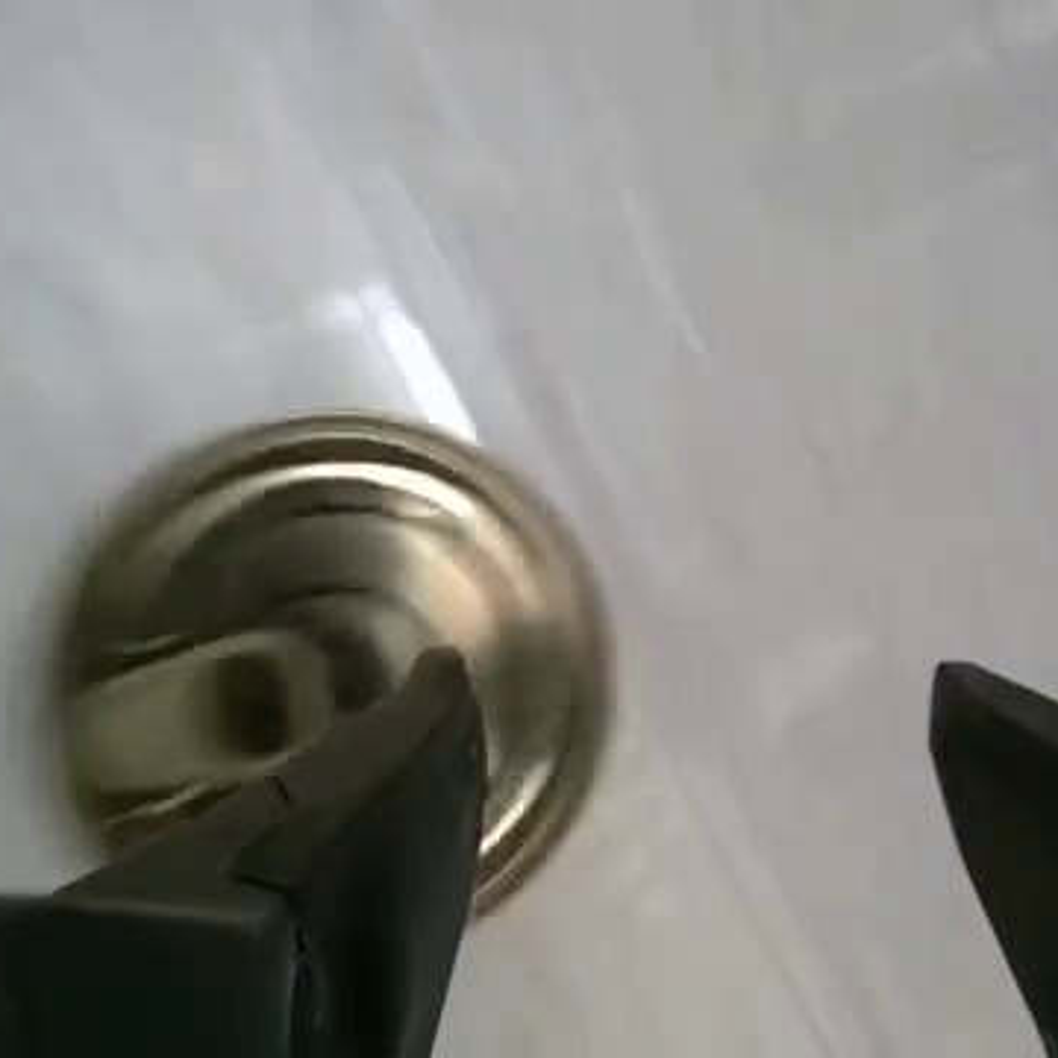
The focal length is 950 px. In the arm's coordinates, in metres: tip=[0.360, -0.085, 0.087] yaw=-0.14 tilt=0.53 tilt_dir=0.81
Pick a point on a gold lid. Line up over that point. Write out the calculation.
Gold lid: at (530, 636)
Going straight down, the gripper lands at: (534, 647)
Error right in the picture ~ -0.001 m
Error up in the picture ~ 0.003 m
Picture right, in the arm's axes = (cos(yaw), sin(yaw)) = (cos(-0.14), sin(-0.14)) = (0.990, -0.140)
Picture up, in the arm's axes = (-sin(yaw), cos(yaw)) = (0.140, 0.990)
Move = error right * picture right + error up * picture up = -0.001 * (0.990, -0.140) + 0.003 * (0.140, 0.990) = (-0.001, 0.003) m
Goal = tip + move = (0.360, -0.085) + (-0.001, 0.003) = (0.359, -0.082) m
Distance to move = sqrt((-0.001)**2 + 0.003**2) = 0.003 m
Lined up before the move (within 0.02 m)? 0.003 < 0.02, so yes
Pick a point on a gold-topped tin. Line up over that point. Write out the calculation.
Gold-topped tin: at (265, 662)
Going straight down, the gripper lands at: (534, 647)
Error right in the picture ~ -0.054 m
Error up in the picture ~ -0.003 m
Picture right, in the arm's axes = (cos(yaw), sin(yaw)) = (cos(-0.14), sin(-0.14)) = (0.990, -0.140)
Picture up, in the arm's axes = (-sin(yaw), cos(yaw)) = (0.140, 0.990)
Move = error right * picture right + error up * picture up = -0.054 * (0.990, -0.140) + (-0.003) * (0.140, 0.990) = (-0.054, 0.005) m
Goal = tip + move = (0.360, -0.085) + (-0.054, 0.005) = (0.306, -0.080) m
Distance to move = sqrt((-0.054)**2 + 0.005**2) = 0.054 m
Lined up before the move (within 0.02 m)? 0.054 >= 0.02, so no
